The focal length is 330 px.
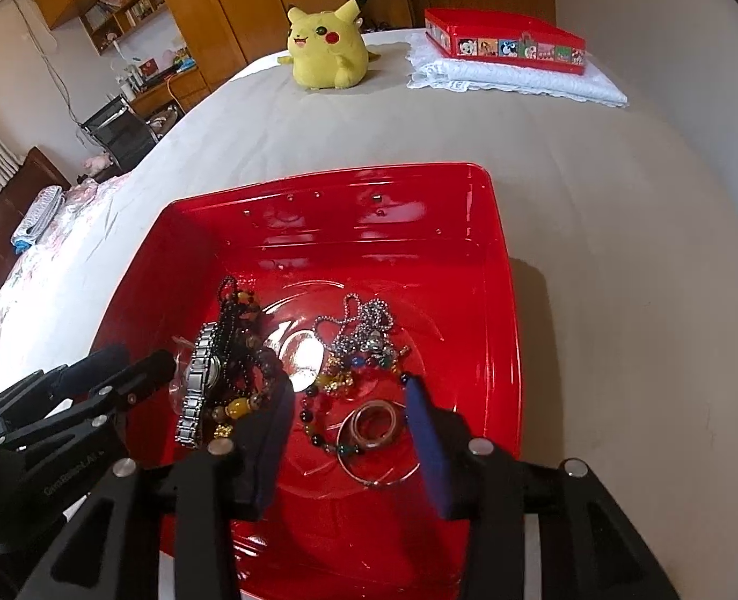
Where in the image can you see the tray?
(501, 274)

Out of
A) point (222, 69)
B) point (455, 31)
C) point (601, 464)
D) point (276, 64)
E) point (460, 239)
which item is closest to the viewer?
point (601, 464)

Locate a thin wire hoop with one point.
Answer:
(376,477)

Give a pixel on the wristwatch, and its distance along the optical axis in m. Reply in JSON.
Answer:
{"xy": [202, 376], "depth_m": 0.195}

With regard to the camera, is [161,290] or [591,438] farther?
[161,290]

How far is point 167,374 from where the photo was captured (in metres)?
0.148

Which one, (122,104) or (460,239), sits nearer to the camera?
(460,239)

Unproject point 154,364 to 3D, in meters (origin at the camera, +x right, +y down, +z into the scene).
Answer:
(-0.109, 0.033, 0.141)

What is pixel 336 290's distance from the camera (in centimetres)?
23.3

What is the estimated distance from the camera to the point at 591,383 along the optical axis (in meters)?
0.159

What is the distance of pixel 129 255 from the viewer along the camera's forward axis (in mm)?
325

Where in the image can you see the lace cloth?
(510, 78)

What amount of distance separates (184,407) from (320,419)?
9.3 centimetres

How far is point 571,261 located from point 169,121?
253.6cm

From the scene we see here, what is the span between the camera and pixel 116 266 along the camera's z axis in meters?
0.321

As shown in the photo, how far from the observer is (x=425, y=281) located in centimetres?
22.3

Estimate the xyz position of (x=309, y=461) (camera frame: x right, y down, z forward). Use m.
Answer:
(-0.033, 0.092, 0.171)

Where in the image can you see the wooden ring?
(373, 423)

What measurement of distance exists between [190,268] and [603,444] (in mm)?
331

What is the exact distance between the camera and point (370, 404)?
17.2 centimetres

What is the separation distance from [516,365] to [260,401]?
0.145 m

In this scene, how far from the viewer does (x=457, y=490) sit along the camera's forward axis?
2.56 inches

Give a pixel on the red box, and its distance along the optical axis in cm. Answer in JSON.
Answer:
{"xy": [504, 42], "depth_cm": 35.4}
